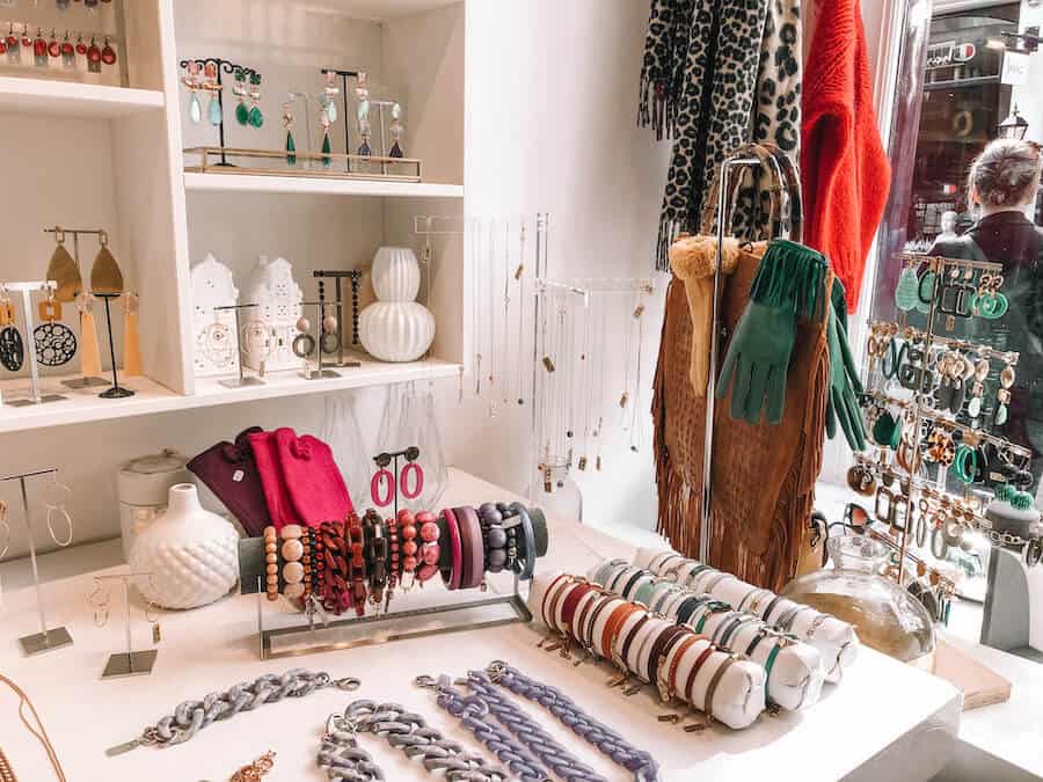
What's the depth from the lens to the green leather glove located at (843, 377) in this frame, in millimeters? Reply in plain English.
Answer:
Looking through the camera, the green leather glove located at (843, 377) is about 1435 millimeters away.
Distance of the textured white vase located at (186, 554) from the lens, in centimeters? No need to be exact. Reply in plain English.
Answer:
The range from the camera to the textured white vase located at (186, 554) is 132 centimeters.
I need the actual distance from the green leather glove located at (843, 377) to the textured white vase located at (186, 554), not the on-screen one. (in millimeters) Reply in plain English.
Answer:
The direct distance between the green leather glove located at (843, 377) and the textured white vase located at (186, 554) works out to 788 millimeters.
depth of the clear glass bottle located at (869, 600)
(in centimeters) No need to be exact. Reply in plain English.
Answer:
The distance between the lens and the clear glass bottle located at (869, 600) is 137 centimeters.
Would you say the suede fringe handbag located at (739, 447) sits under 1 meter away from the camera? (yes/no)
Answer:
No.
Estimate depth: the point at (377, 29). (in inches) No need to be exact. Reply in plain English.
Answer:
Seen from the camera, the point at (377, 29) lies at a depth of 65 inches.
